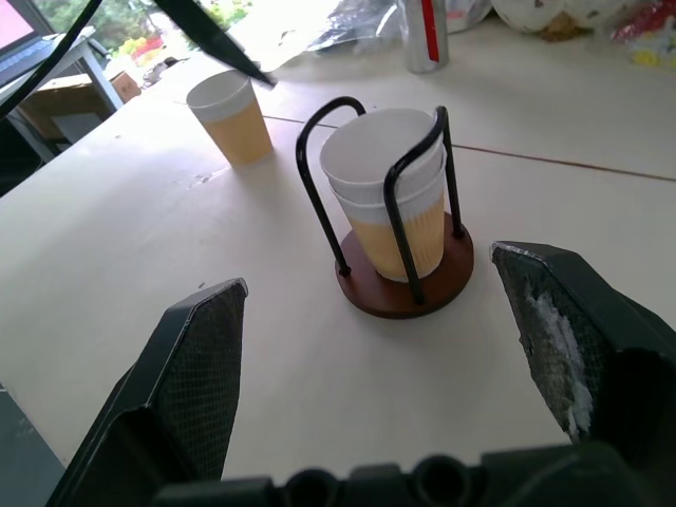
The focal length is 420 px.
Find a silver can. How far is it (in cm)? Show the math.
Position in the image: (424, 32)
Edge pixels: (404, 37), (448, 33)
Span in the image = √((448 - 404)² + (37 - 33)²) = 44 px
True span ≈ 5.0 cm
Distance from the camera = focal length × true span / span in the image = 420 × 5.0 / 44 = 47.7 cm
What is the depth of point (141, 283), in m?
0.380
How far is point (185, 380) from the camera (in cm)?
6.8
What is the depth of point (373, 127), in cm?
25.4
